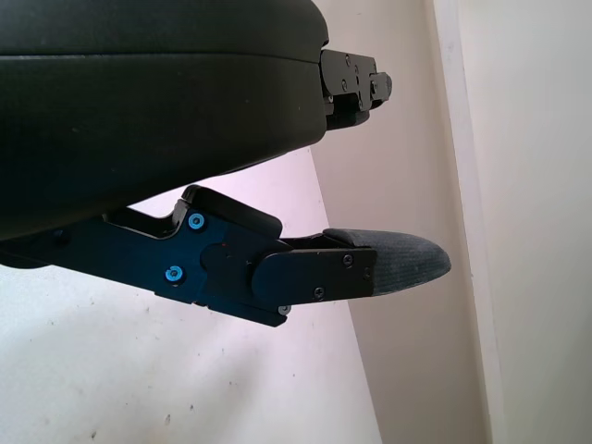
(1) depth of point (444, 392)
(in m) Round it. Tell me briefly.
Solution: 0.70 m from the camera.
(2) depth of point (557, 41)
(in m) Round it. Tell me briefly.
Solution: 0.47 m from the camera.
(3) depth of point (321, 391)
(in m) Round it. Tell me briefly.
Solution: 0.50 m from the camera.
